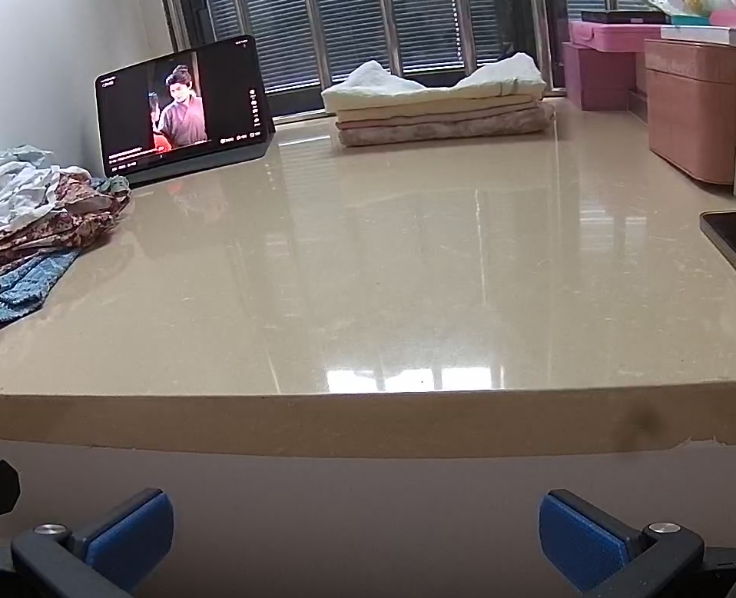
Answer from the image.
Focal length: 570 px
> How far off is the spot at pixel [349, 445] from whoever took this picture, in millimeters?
roughly 272 mm
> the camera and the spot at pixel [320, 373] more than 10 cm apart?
yes
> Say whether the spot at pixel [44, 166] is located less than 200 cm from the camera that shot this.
yes
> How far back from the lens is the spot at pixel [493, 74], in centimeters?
roughly 75.3 cm
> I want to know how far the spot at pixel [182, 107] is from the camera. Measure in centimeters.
roughly 86.2 cm
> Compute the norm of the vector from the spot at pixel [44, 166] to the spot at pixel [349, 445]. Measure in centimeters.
roughly 67.6 cm
